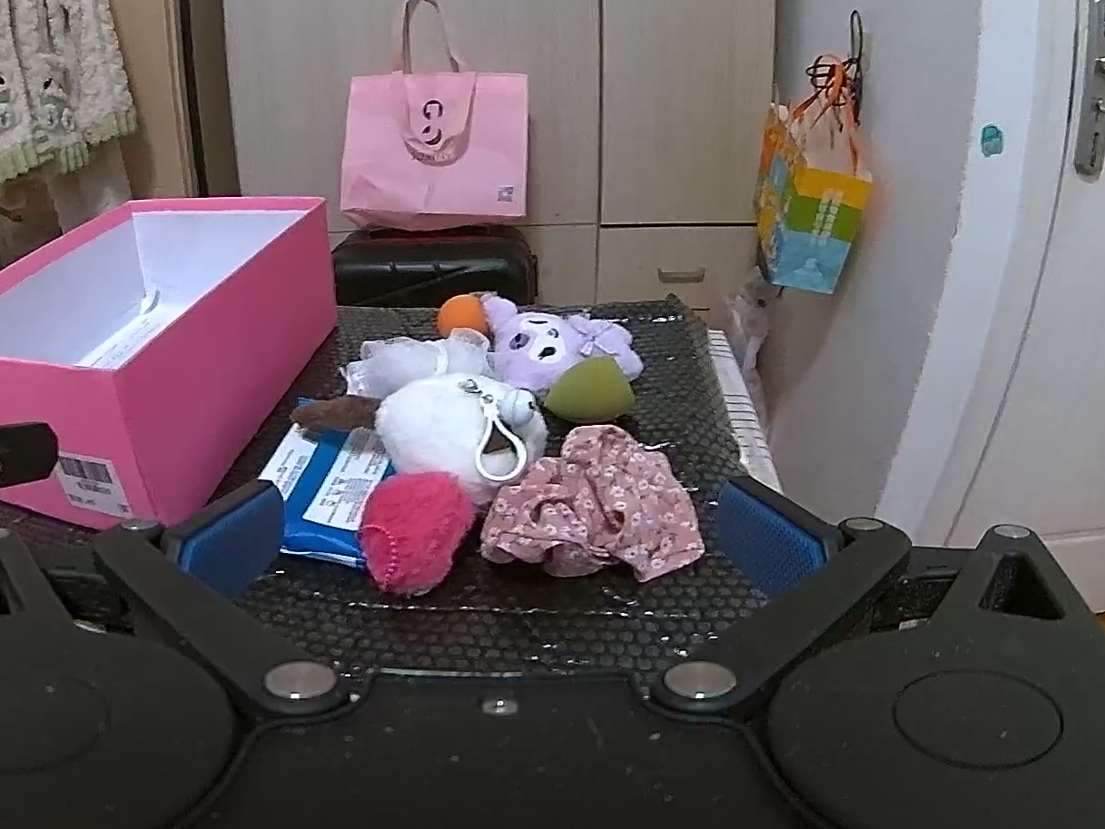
**Question:** Using screen coordinates where y increases downward, is the dy needed to move a cursor from the orange ball to the blue wipes pack positive or negative?
**Answer:** positive

**Question:** Suppose the orange ball and the floral pink scrunchie were aligned directly in front of the lens, one behind the other. Which would hide the other, the floral pink scrunchie or the orange ball?
**Answer:** the floral pink scrunchie

**Question:** From the camera's view, which side of the blue wipes pack should I push, right or left, to slide it toward the green sponge?
**Answer:** left

**Question:** Subtracting the camera distance of the orange ball from that of the pink pompom, is the result positive or negative?
**Answer:** negative

**Question:** If the two objects were slid sideways until they lined up along the camera's line of sight, which would block the other from view, the purple plush or the pink pompom?
**Answer:** the pink pompom

**Question:** If a crop box centered on the floral pink scrunchie were slid until it was centered on the blue wipes pack, would it slide right or left?
**Answer:** left

